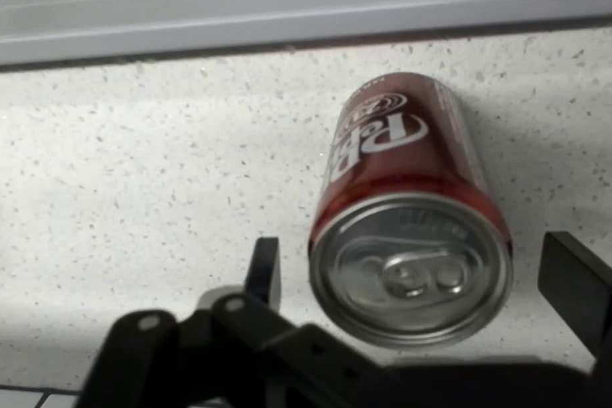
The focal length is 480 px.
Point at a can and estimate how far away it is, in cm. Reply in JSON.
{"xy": [410, 248], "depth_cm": 12.7}
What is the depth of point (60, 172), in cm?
25.5
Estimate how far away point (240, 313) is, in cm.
10.8
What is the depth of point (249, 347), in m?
0.10
